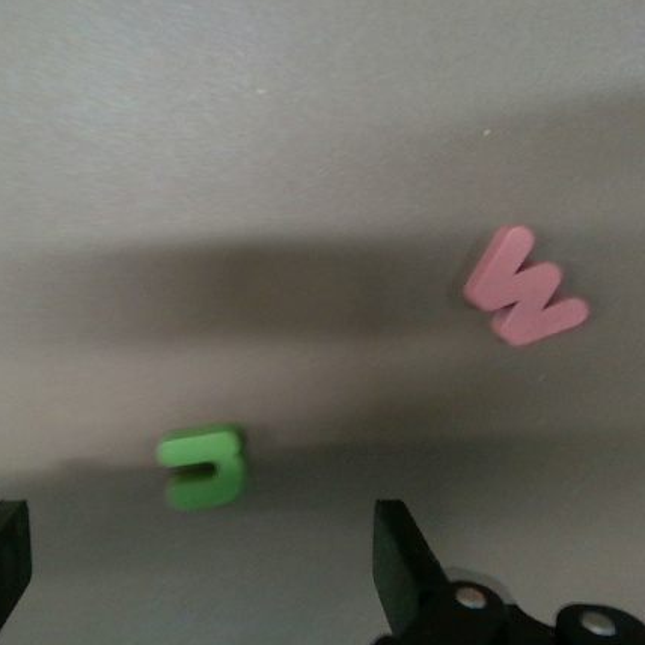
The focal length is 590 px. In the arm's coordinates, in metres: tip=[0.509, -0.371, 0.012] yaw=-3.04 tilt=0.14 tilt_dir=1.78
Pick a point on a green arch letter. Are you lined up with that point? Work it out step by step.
Green arch letter: pixel (202, 467)
Spot straight below the gripper: (204, 490)
Gap right in the image ≈ -0.001 m
Gap up in the image ≈ 0.003 m
Image right, in the arm's axes = (cos(yaw), sin(yaw)) = (cos(-3.04), sin(-3.04)) = (-0.995, -0.101)
Image up, in the arm's axes = (-sin(yaw), cos(yaw)) = (0.101, -0.995)
Move = gap right × image right + gap up × image up = -0.001 × (-0.995, -0.101) + 0.003 × (0.101, -0.995) = (0.001, -0.003) m
Goal = tip + move = (0.509, -0.371) + (0.001, -0.003) = (0.510, -0.374) m
Length of the move = √(0.001² + (-0.003)²) = 0.003 m
Lined up (within 0.02 m)? 0.003 < 0.02, so yes
